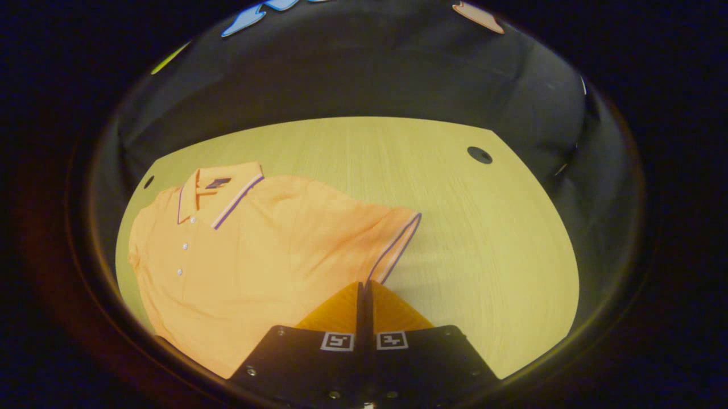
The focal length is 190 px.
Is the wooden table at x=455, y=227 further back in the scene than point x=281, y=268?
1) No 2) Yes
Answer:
2
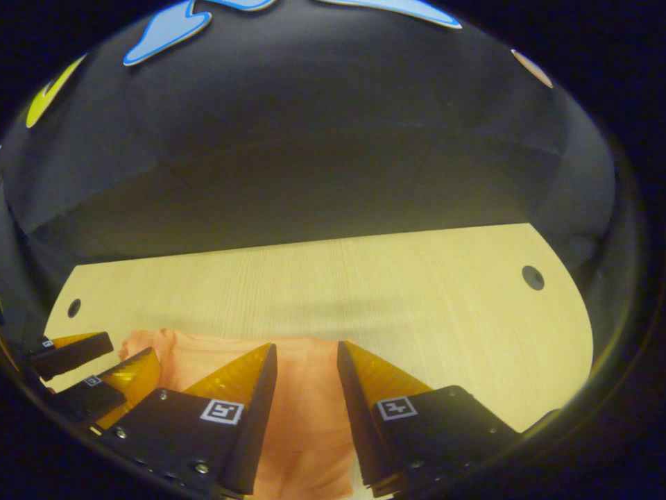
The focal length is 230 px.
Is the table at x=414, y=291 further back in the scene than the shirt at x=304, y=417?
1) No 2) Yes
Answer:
2
